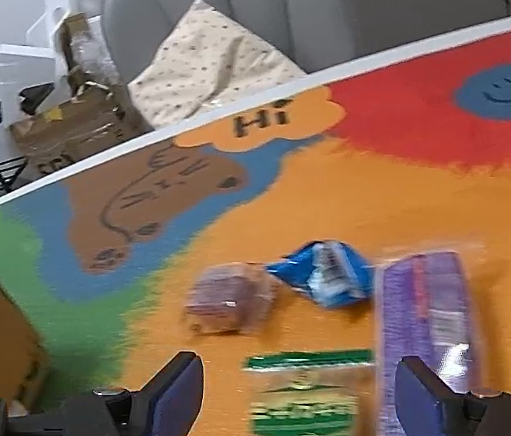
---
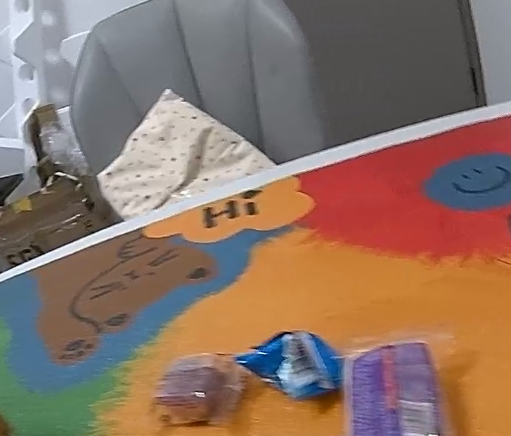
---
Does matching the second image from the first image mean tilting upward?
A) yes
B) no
A
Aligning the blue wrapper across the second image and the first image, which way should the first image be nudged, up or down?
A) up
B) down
B
